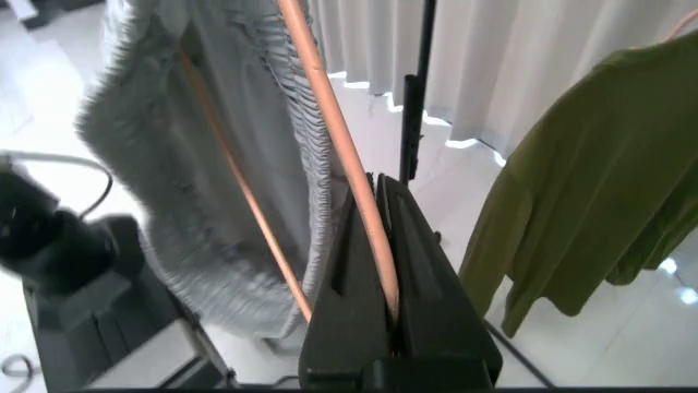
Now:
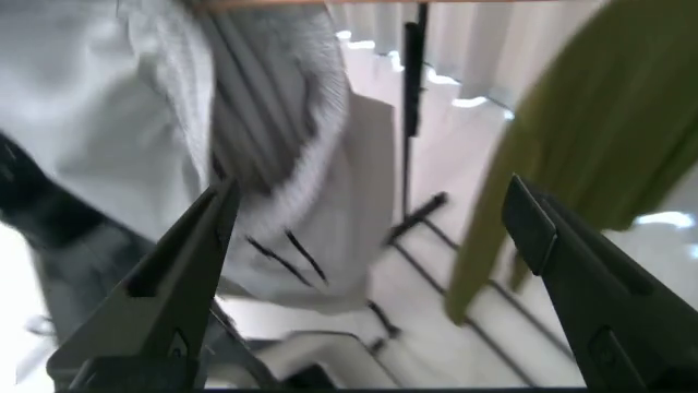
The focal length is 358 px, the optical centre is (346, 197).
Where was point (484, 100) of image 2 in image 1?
[475, 142]
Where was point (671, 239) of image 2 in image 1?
[660, 283]
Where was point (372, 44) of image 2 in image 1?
[367, 84]
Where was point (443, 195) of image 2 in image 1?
[437, 235]
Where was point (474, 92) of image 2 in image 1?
[466, 134]
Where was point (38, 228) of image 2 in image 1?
[39, 276]
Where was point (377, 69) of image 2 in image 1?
[373, 108]
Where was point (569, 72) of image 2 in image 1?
[567, 138]
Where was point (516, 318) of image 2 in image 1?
[512, 362]
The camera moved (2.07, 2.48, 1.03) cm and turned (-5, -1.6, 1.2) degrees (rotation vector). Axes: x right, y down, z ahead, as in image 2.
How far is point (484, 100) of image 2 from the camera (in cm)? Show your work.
Same point in image 1: (475, 142)
Lens distortion: small
With the camera's turn undone = (475, 142) rotated by (5, 1.6, -1.2) degrees = (487, 106)
Disparity in y = 106 - 100 = 6 px, too small to triangulate
Depth ≈ 159.6 cm
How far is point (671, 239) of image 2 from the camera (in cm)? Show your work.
Same point in image 1: (660, 283)
Lens distortion: small
With the camera's turn undone = (660, 283) rotated by (5, 1.6, -1.2) degrees = (674, 246)
Disparity in y = 246 - 239 = 7 px, too small to triangulate
Depth ≈ 114.8 cm
